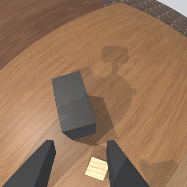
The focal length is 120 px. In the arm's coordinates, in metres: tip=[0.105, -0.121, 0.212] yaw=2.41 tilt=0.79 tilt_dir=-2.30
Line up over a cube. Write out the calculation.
Cube: at (97, 168)
Where the gripper would land if lowered straight down: (87, 151)
Offset right in the image ≈ 0.019 m
Offset up in the image ≈ -0.034 m
Image right, in the arm's axes = (cos(yaw), sin(yaw)) = (cos(2.41), sin(2.41)) = (-0.744, 0.668)
Image up, in the arm's axes = (-sin(yaw), cos(yaw)) = (-0.668, -0.744)
Move = offset right · image right + offset up · image up = 0.019 · (-0.744, 0.668) + (-0.034) · (-0.668, -0.744) = (0.009, 0.038) m
Target = tip + move = (0.105, -0.121) + (0.009, 0.038) = (0.114, -0.083) m
Distance to move = √(0.009² + 0.038²) = 0.039 m
Lined up already (within 0.02 m)? 0.039 ≥ 0.02, so no
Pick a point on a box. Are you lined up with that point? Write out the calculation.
Box: at (74, 106)
Where the gripper would land if lowered straight down: (87, 151)
Offset right in the image ≈ -0.018 m
Offset up in the image ≈ 0.068 m
Image right, in the arm's axes = (cos(yaw), sin(yaw)) = (cos(2.41), sin(2.41)) = (-0.744, 0.668)
Image up, in the arm's axes = (-sin(yaw), cos(yaw)) = (-0.668, -0.744)
Move = offset right · image right + offset up · image up = -0.018 · (-0.744, 0.668) + 0.068 · (-0.668, -0.744) = (-0.032, -0.063) m
Target = tip + move = (0.105, -0.121) + (-0.032, -0.063) = (0.073, -0.184) m
Distance to move = √((-0.032)² + (-0.063)²) = 0.071 m
Lined up (within 0.02 m)? 0.071 ≥ 0.02, so no
